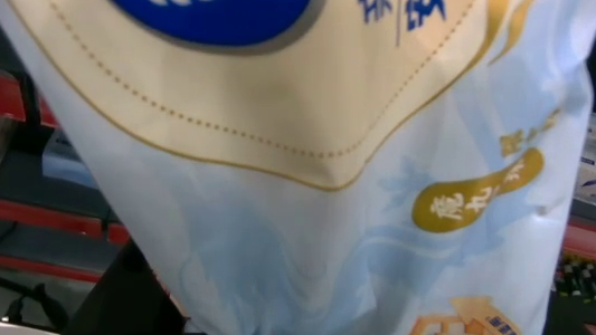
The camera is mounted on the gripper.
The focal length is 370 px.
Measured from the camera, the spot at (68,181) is 66.8 cm away.
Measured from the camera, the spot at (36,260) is 94.0 cm away.
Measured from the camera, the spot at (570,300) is 87.2 cm away.
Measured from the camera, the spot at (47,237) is 96.1 cm away.
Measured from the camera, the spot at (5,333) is 82.8 cm away.
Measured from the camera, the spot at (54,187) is 65.9 cm away.
